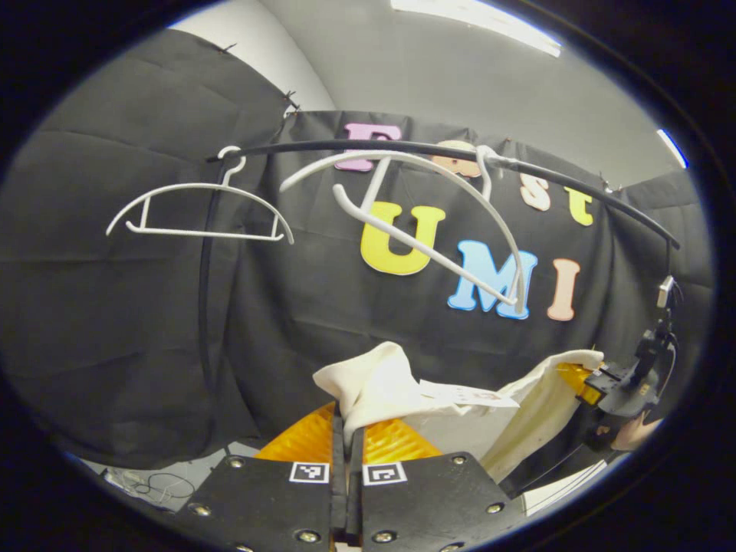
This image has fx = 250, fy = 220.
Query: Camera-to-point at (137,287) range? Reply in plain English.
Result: Its depth is about 0.555 m.
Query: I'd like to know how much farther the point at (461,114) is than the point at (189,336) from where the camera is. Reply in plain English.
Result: 0.874 m, approximately.
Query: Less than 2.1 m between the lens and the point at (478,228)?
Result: Yes.
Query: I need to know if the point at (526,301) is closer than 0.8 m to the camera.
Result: No.
